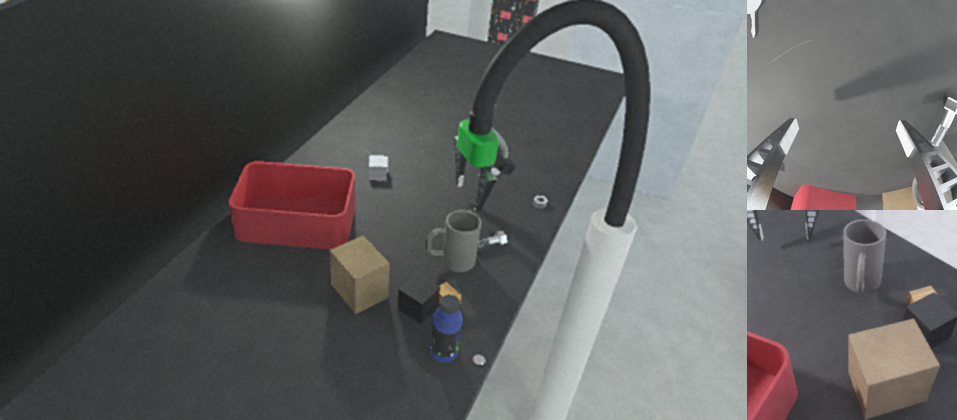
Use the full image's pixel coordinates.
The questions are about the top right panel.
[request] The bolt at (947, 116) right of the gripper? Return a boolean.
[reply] true
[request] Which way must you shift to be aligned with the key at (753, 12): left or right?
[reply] left
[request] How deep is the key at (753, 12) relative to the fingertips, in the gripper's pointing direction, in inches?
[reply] 1.0 in
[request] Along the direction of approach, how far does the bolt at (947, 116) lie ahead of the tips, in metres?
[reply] 0.011 m
